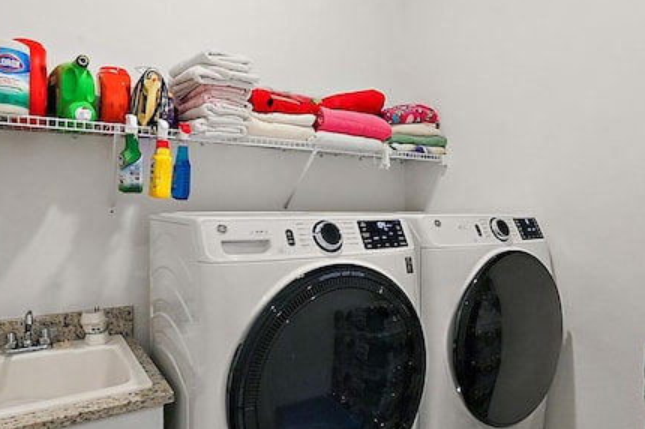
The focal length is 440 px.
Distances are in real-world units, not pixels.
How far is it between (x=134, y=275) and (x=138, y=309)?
0.14 meters

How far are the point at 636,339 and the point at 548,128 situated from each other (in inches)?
35.4

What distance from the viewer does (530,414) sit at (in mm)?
1803

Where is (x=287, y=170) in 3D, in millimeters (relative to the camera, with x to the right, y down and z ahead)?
(-181, -220, 2194)

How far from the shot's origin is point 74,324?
1.61 meters

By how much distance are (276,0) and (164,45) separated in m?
0.65

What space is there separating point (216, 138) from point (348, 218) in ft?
1.88

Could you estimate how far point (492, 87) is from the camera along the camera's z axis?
2189 millimetres

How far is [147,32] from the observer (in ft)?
5.92

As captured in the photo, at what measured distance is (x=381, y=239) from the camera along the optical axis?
57.1 inches

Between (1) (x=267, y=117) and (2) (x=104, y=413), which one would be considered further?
(1) (x=267, y=117)

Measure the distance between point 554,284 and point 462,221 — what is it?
486 mm

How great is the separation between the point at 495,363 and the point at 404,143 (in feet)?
3.63

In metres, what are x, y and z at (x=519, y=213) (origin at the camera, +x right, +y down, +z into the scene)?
(0.89, 0.00, 2.08)

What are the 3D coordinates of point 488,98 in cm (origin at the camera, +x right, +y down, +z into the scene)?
(80, -57, 221)

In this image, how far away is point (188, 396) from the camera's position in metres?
1.21

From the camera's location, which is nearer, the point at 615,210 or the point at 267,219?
the point at 267,219

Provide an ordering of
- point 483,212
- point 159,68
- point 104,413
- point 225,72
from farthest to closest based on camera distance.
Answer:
point 483,212 → point 159,68 → point 225,72 → point 104,413

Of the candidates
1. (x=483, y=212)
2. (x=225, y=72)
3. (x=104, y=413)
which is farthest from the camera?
(x=483, y=212)

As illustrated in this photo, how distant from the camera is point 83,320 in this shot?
159 cm

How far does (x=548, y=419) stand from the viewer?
6.47ft

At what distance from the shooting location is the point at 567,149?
192 centimetres
